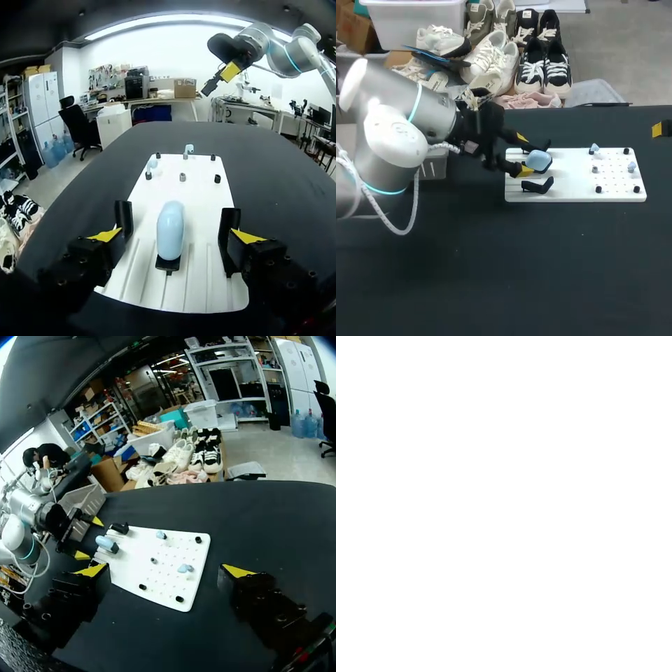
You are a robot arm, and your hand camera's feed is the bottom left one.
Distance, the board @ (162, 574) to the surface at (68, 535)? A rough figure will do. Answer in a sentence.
In the real scene, the board @ (162, 574) and the surface at (68, 535) are separated by 27 centimeters, point to point.
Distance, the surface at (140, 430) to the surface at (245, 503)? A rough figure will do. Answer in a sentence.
In the real scene, the surface at (140, 430) and the surface at (245, 503) are separated by 129 centimeters, point to point.
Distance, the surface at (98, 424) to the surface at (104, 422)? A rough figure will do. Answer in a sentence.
In the real scene, the surface at (98, 424) and the surface at (104, 422) are separated by 20 centimeters, point to point.
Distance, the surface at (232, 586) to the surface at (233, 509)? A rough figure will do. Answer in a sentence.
In the real scene, the surface at (232, 586) and the surface at (233, 509) are separated by 27 centimeters, point to point.
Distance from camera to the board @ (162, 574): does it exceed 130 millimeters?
Yep.
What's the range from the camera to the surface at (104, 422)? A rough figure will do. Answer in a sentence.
From the viewpoint of this photo, the surface at (104, 422) is 312 centimeters away.
